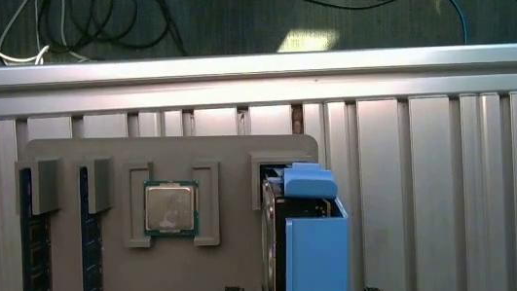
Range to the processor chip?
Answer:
Around 26.1cm.
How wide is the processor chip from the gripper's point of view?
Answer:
Somewhere near 3.5cm.
